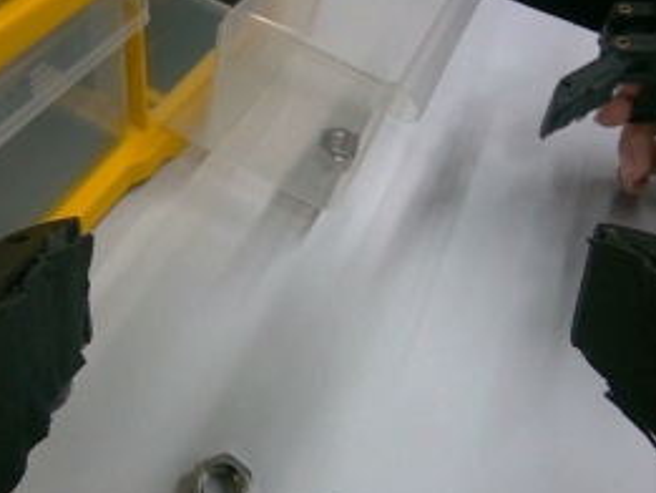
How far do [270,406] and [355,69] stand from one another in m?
0.135

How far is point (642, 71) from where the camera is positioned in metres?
0.242

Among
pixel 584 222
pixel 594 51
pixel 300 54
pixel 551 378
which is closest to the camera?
pixel 300 54

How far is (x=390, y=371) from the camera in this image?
9.60 inches

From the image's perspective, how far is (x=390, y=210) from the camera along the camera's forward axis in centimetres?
29.6

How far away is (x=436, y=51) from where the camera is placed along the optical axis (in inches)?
8.35

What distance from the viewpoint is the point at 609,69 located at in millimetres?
237

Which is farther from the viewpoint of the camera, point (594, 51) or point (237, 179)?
point (594, 51)

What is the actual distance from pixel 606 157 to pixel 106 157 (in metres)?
0.303

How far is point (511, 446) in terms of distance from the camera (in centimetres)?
23.8

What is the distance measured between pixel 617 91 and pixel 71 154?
0.242 m

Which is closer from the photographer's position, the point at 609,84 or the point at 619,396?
the point at 619,396

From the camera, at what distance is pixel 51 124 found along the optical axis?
192 millimetres

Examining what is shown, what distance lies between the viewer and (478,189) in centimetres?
31.9

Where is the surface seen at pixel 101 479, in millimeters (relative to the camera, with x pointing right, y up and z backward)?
(-82, -84, -192)

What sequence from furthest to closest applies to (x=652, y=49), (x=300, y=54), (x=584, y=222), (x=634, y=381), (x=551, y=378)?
(x=584, y=222) > (x=551, y=378) > (x=652, y=49) > (x=300, y=54) > (x=634, y=381)

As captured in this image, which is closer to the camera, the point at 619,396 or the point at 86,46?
the point at 619,396

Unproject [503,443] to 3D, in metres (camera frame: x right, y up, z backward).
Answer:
(0.073, -0.083, -0.238)

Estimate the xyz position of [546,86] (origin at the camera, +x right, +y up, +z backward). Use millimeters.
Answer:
(152, 112, -391)

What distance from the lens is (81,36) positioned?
0.562 ft

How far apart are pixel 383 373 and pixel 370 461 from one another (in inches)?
1.49

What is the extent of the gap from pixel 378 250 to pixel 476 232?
59mm

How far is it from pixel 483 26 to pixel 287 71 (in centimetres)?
27.1
